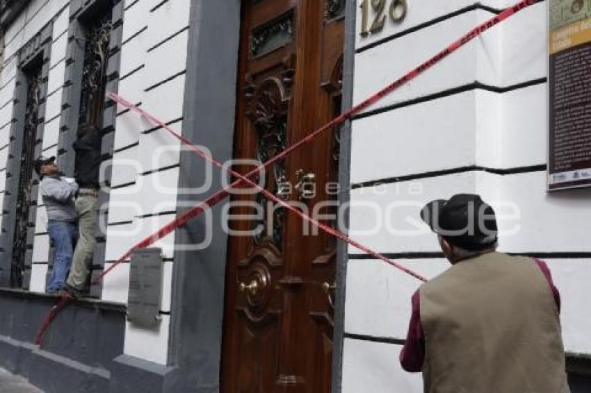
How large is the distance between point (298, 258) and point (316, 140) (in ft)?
2.68

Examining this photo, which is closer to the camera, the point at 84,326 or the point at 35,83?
the point at 84,326

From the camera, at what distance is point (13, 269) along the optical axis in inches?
402

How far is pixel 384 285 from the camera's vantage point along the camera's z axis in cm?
377

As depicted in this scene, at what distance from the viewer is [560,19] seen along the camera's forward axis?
320cm

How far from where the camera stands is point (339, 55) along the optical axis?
15.3 feet

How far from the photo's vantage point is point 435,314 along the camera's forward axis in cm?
242

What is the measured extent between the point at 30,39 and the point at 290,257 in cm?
736

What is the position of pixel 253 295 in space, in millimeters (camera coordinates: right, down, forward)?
(-317, 747, 5297)

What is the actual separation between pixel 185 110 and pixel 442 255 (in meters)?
2.91

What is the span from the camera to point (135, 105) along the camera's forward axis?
21.9 feet

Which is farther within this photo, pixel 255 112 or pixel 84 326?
pixel 84 326

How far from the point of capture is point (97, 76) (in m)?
8.30

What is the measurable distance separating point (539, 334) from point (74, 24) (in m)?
7.80

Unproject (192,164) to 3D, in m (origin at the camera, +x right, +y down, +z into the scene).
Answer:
(-0.83, -0.25, 5.63)

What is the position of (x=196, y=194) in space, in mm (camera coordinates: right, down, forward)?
(-797, -14, 5656)

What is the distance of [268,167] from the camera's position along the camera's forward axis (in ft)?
17.6

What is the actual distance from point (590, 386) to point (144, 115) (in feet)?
14.6

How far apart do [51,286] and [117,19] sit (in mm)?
3090

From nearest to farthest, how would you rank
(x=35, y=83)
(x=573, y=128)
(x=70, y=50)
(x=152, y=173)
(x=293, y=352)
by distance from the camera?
(x=573, y=128) → (x=293, y=352) → (x=152, y=173) → (x=70, y=50) → (x=35, y=83)

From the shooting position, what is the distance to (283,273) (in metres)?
4.98

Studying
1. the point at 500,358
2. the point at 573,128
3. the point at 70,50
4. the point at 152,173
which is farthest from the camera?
the point at 70,50
